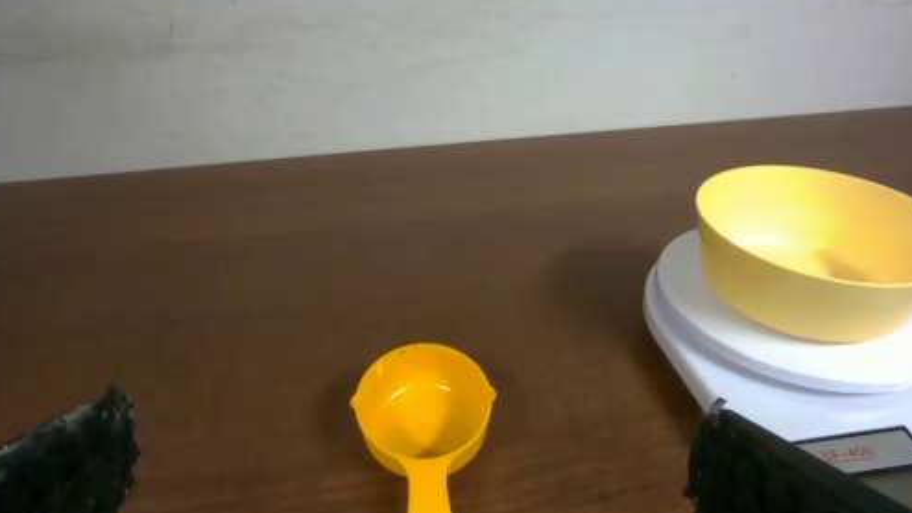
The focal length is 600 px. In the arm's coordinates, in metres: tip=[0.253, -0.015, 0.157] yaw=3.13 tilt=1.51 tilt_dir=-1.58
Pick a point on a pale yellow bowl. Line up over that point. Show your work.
Pale yellow bowl: pixel (829, 253)
Spot straight below the gripper: below the image
Error right in the image ≈ 0.236 m
Error up in the image ≈ 0.233 m
Image right, in the arm's axes = (cos(yaw), sin(yaw)) = (cos(3.13), sin(3.13)) = (-1.000, 0.012)
Image up, in the arm's axes = (-sin(yaw), cos(yaw)) = (-0.012, -1.000)
Move = error right × image right + error up × image up = 0.236 × (-1.000, 0.012) + 0.233 × (-0.012, -1.000) = (-0.239, -0.230) m
Target = tip + move = (0.253, -0.015) + (-0.239, -0.230) = (0.014, -0.245) m
Distance to move = √((-0.239)² + (-0.230)²) = 0.332 m
Lined up before the move (within 0.02 m)? 0.332 ≥ 0.02, so no
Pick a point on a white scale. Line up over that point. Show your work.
White scale: pixel (890, 405)
Spot straight below the gripper: below the image
Error right in the image ≈ 0.213 m
Error up in the image ≈ 0.135 m
Image right, in the arm's axes = (cos(yaw), sin(yaw)) = (cos(3.13), sin(3.13)) = (-1.000, 0.012)
Image up, in the arm's axes = (-sin(yaw), cos(yaw)) = (-0.012, -1.000)
Move = error right × image right + error up × image up = 0.213 × (-1.000, 0.012) + 0.135 × (-0.012, -1.000) = (-0.215, -0.132) m
Target = tip + move = (0.253, -0.015) + (-0.215, -0.132) = (0.038, -0.147) m
Distance to move = √((-0.215)² + (-0.132)²) = 0.252 m
Lined up before the move (within 0.02 m)? 0.252 ≥ 0.02, so no
